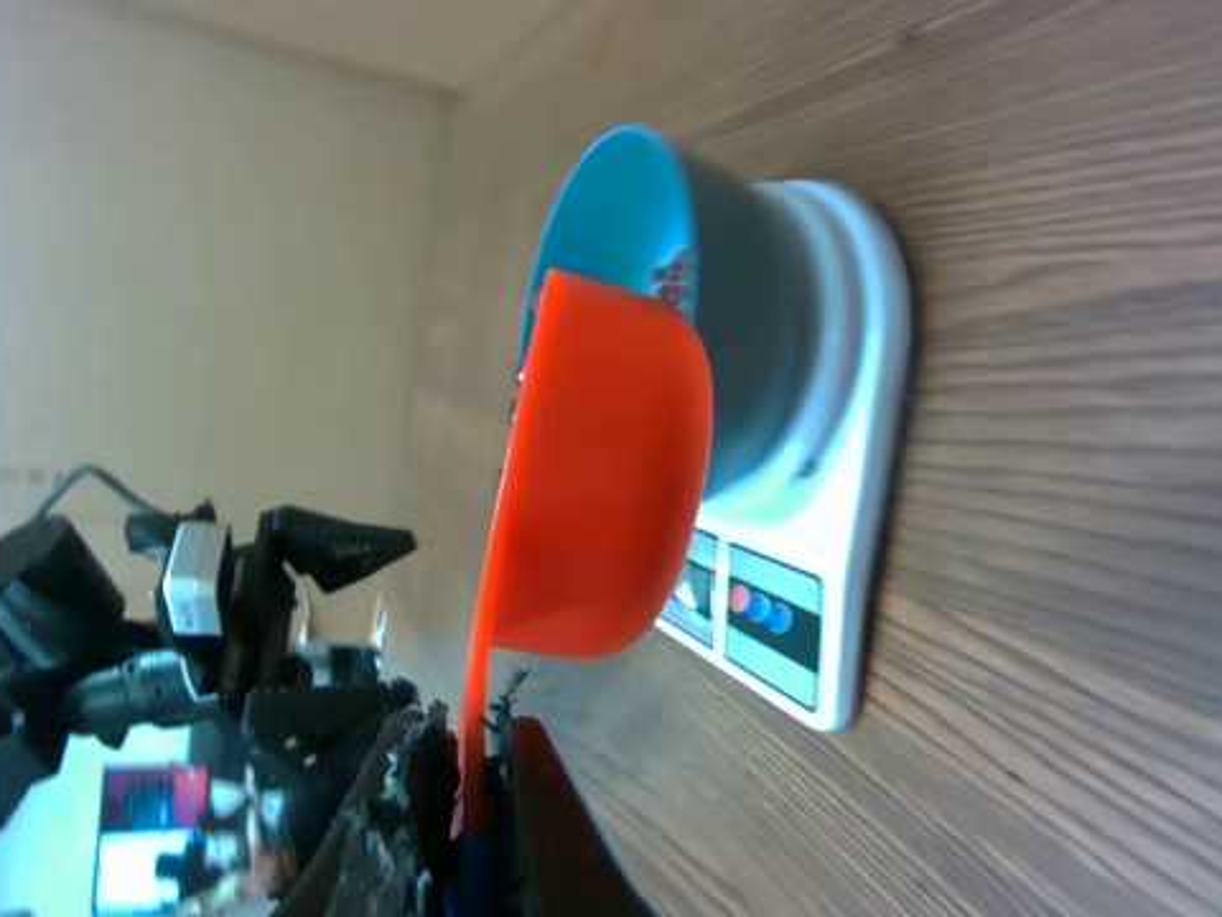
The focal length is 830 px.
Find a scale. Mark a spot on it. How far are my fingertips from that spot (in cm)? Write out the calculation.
Where the fingertips would meet: pixel (490, 758), depth ≈ 9.5 cm
Scale: pixel (772, 594), depth ≈ 34.4 cm
Forward = object depth − fingertip depth = 34.4 − 9.5 = 24.9 cm
Right of the fingertips ≈ 11.7 cm
Down from the fingertips ≈ 2.4 cm
Straight-line distance = √(forward² + right² + down²) = √(24.9² + 11.7² + 2.4²) = 27.6 cm
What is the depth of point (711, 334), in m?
0.273
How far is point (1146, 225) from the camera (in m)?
0.234
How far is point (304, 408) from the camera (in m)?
1.111
